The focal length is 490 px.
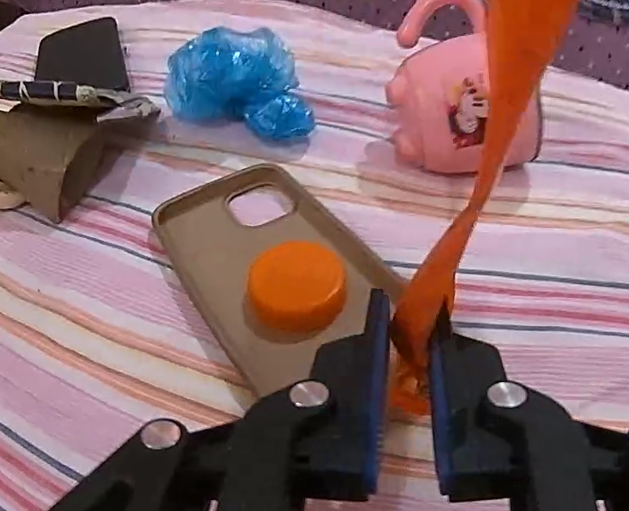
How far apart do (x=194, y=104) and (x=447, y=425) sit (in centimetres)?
25.2

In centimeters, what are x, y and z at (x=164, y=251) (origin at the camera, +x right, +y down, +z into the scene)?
(-7.2, 0.0, 22.5)

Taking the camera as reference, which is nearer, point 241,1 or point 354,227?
point 354,227

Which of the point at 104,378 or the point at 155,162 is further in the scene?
the point at 155,162

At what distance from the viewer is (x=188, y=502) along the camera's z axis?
0.216 ft

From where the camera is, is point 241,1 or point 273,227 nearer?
point 273,227

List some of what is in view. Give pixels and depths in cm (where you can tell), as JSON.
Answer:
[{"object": "round orange bottle cap", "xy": [297, 288], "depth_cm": 19.0}, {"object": "orange plastic snack wrapper", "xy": [521, 53]}, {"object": "pink pig-shaped cup", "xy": [466, 108], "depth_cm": 22.0}]

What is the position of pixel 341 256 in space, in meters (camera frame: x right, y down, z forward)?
(0.012, 0.001, 0.217)

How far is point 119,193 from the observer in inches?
9.99

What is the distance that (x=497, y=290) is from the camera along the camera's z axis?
0.197m

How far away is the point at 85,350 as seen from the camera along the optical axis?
0.183 meters

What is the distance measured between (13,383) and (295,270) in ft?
0.434

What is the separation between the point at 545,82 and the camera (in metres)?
0.322

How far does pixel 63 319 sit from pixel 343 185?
0.158 metres

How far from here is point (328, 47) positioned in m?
0.351

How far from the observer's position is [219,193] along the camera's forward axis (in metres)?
0.250

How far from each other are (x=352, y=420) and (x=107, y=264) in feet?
0.574

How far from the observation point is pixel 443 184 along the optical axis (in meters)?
0.254
